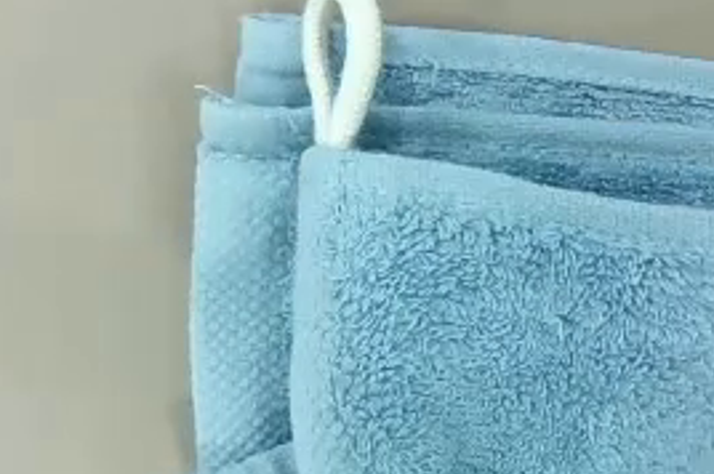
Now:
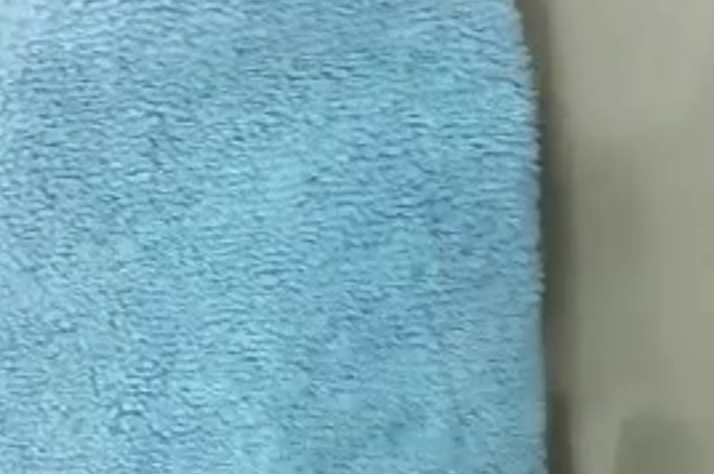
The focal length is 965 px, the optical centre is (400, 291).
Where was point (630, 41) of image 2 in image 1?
out of view
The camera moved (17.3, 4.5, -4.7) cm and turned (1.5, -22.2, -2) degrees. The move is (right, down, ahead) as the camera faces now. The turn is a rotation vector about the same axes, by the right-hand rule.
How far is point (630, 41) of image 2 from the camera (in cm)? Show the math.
Match in image 1: out of view, so can't triangulate
Estimated depth ≈ 14.3 cm
